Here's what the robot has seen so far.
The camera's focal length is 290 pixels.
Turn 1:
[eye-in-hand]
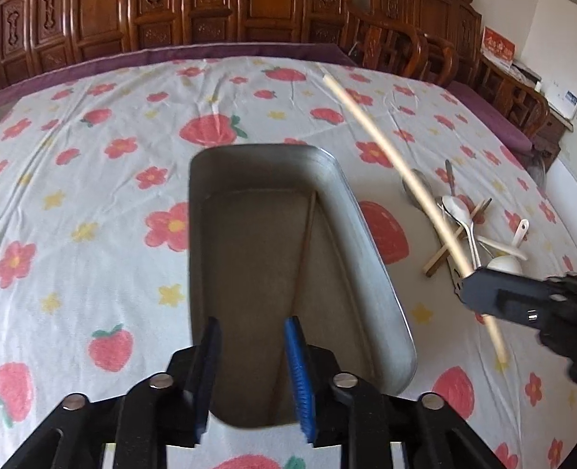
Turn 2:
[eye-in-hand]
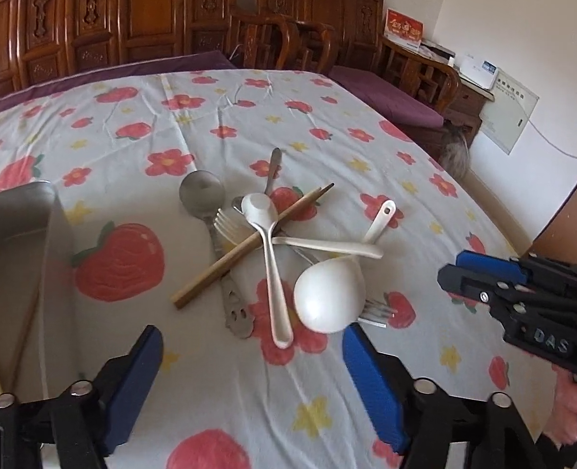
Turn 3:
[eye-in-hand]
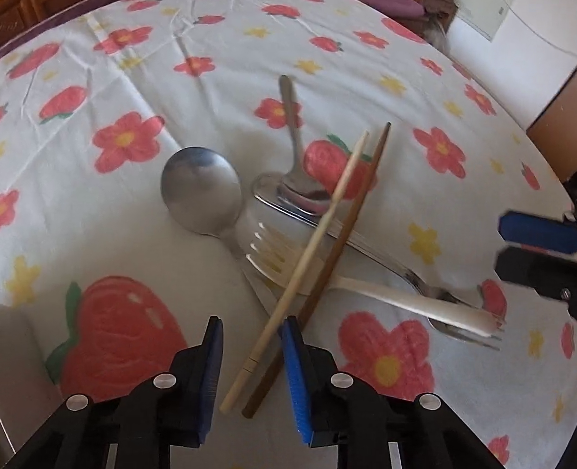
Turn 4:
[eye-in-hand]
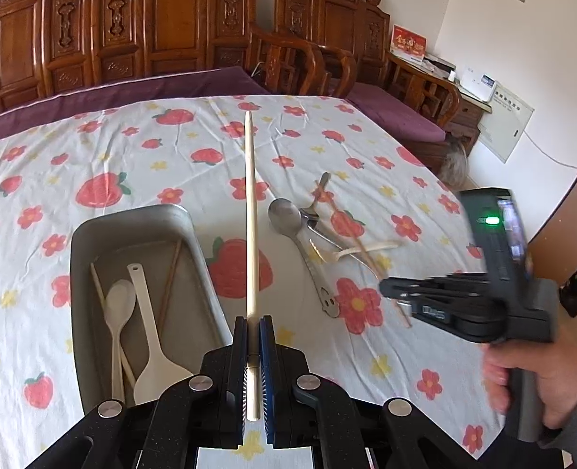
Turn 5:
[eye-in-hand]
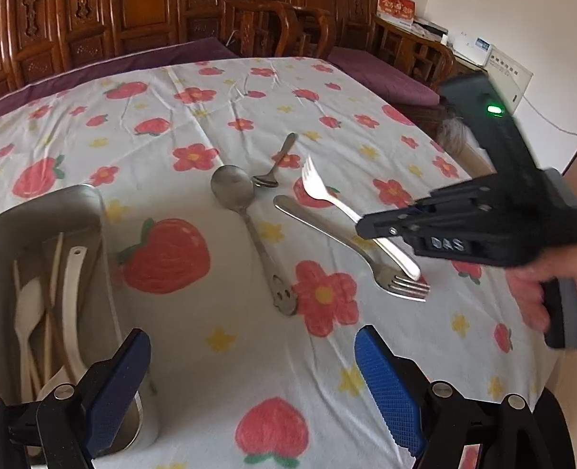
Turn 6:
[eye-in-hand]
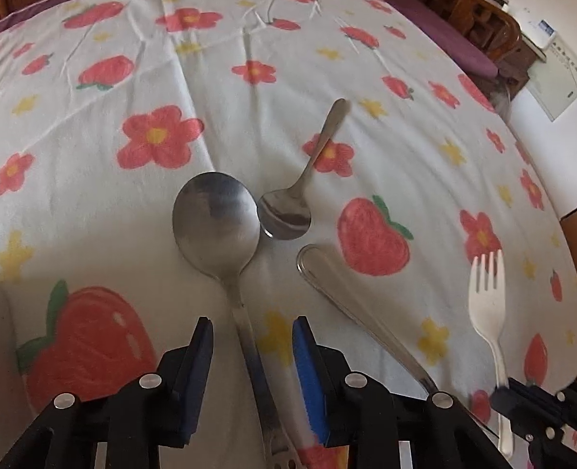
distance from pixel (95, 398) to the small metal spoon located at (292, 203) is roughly 14cm
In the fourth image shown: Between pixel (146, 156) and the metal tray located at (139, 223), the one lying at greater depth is pixel (146, 156).
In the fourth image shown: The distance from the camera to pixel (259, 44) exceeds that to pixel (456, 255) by 61cm.
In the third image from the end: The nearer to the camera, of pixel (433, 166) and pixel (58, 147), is pixel (58, 147).
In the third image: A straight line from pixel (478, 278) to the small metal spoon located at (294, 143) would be 15cm long.
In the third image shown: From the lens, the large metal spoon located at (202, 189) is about 15cm away.
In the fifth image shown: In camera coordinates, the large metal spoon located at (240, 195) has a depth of 28cm.
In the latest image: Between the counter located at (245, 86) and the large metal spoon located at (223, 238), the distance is 13cm.
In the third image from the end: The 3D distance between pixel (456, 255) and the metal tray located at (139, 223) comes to 45cm.
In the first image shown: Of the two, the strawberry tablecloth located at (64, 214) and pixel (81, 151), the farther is pixel (81, 151).
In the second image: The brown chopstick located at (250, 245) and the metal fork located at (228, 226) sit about 3cm from each other.
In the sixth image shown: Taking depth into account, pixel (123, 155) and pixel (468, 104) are 37cm apart.
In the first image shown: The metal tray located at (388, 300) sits 17cm from the camera.
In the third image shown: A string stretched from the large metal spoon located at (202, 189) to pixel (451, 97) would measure 29cm.
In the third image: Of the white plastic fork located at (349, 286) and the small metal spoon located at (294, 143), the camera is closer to the white plastic fork.
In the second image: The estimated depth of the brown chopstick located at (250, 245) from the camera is 24cm.
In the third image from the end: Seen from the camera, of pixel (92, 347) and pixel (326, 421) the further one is pixel (92, 347).
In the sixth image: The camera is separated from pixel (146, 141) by 16cm.
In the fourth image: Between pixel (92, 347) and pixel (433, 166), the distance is 147cm.
